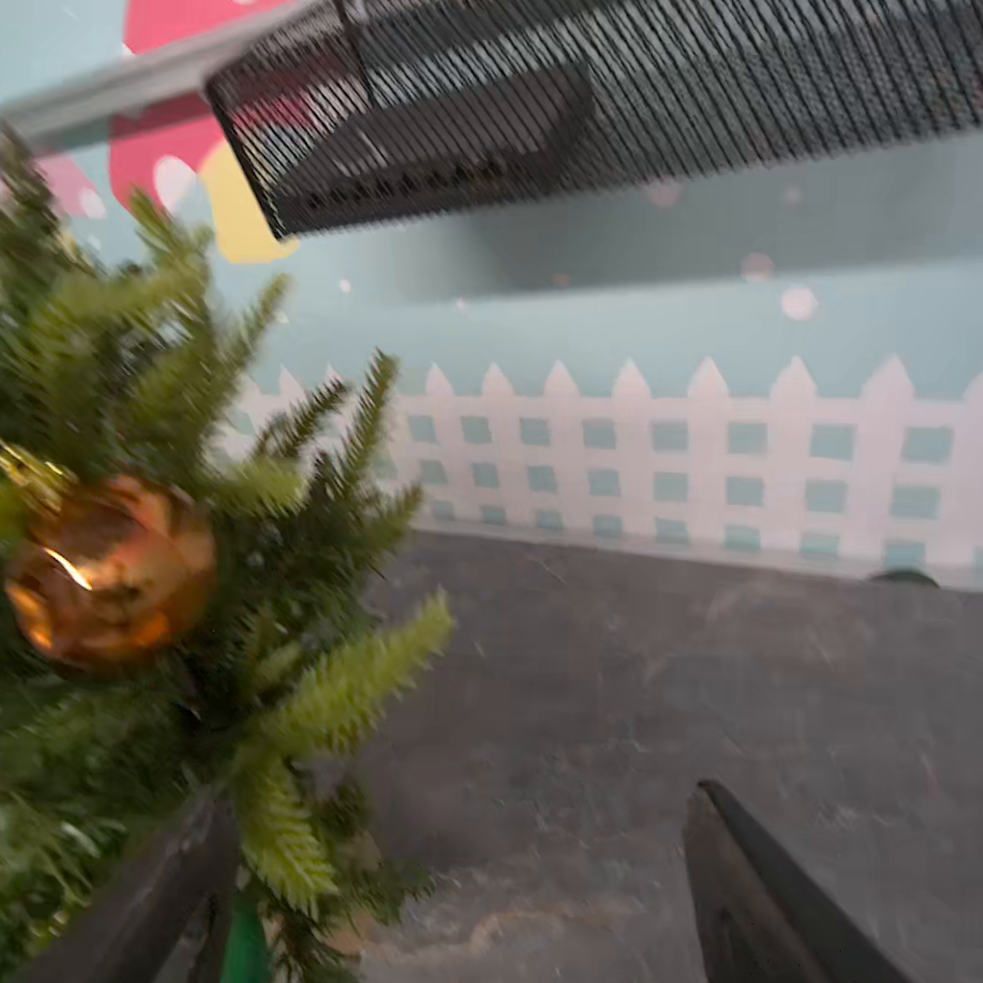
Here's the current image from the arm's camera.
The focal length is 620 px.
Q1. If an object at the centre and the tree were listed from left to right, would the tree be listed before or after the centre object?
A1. before

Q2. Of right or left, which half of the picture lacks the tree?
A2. right

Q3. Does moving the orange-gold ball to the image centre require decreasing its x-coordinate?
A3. no

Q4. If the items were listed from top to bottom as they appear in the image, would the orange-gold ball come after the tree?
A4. yes

